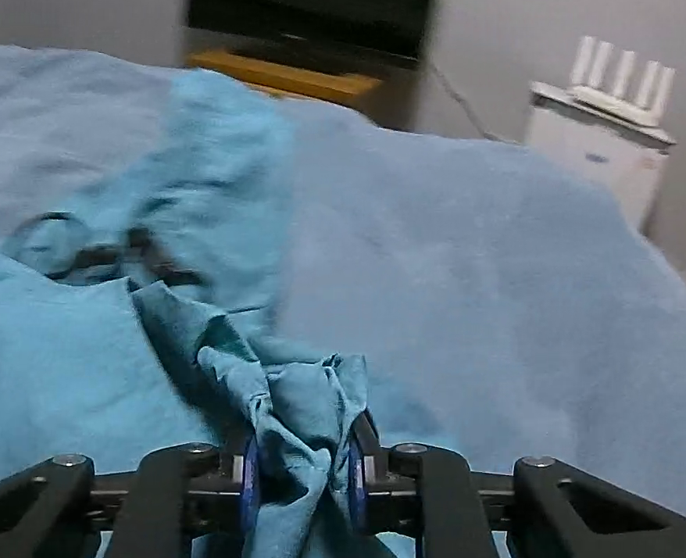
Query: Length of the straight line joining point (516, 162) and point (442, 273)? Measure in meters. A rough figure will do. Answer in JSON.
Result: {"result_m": 0.2}
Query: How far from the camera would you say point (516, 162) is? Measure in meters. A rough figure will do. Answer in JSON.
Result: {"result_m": 0.7}
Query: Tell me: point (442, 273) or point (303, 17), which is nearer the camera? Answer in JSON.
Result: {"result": "point (442, 273)"}
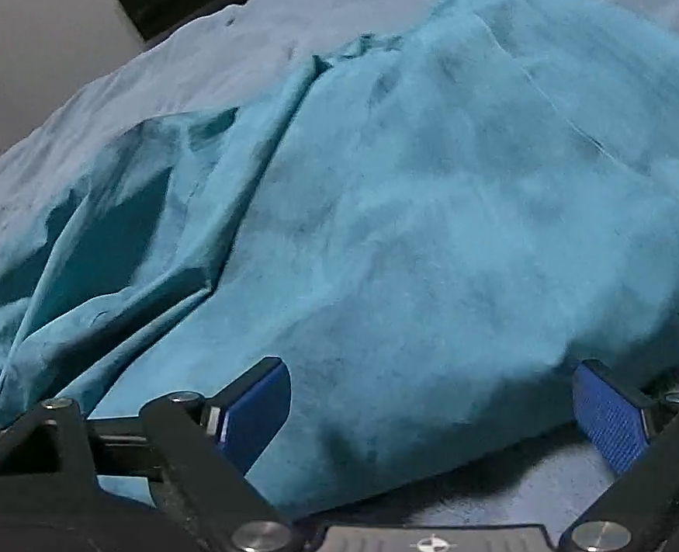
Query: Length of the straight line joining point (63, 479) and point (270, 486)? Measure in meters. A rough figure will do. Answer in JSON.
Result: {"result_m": 0.1}
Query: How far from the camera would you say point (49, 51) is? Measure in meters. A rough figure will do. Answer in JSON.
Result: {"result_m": 2.1}
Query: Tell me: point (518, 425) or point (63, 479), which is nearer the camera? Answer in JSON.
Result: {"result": "point (63, 479)"}
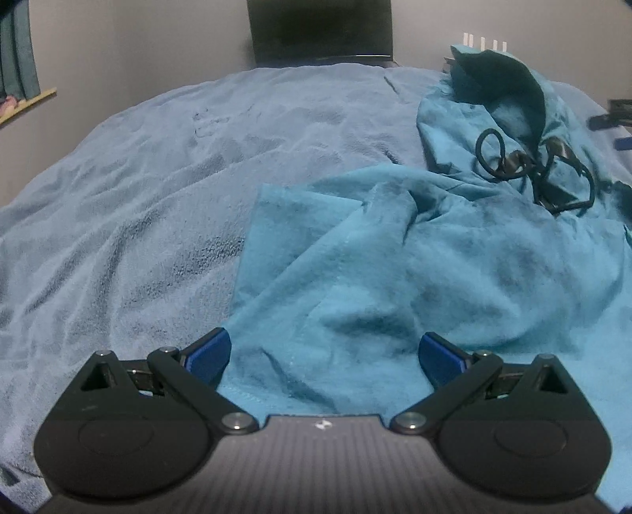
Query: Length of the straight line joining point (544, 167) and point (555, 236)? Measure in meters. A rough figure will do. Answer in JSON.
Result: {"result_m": 0.1}
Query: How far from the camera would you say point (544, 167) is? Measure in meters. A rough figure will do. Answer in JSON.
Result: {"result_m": 0.2}
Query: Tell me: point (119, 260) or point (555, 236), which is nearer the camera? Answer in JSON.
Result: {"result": "point (555, 236)"}
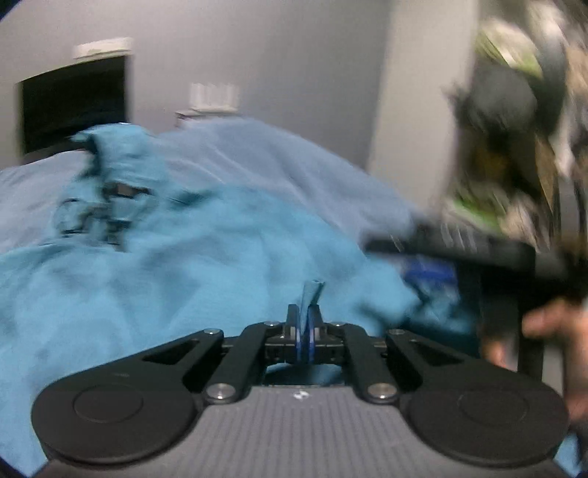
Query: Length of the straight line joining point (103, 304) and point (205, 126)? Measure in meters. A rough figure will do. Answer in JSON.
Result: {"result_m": 0.6}
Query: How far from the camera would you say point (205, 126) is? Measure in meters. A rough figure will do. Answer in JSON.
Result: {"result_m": 0.6}
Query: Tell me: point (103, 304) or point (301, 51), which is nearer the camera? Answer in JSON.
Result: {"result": "point (103, 304)"}
